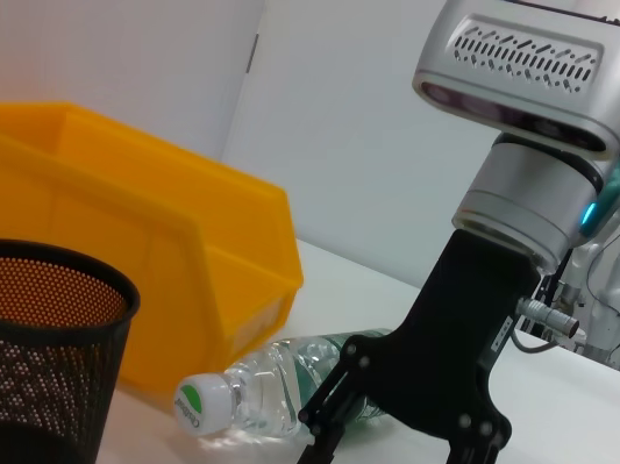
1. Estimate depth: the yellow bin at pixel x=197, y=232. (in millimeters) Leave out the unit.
384
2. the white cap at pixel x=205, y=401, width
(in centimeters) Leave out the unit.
3.2
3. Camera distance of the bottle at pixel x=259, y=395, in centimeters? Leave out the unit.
39.9
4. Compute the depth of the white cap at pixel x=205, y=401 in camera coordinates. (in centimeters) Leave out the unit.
37.1
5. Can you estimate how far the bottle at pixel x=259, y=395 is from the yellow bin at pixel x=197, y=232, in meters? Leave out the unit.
0.098
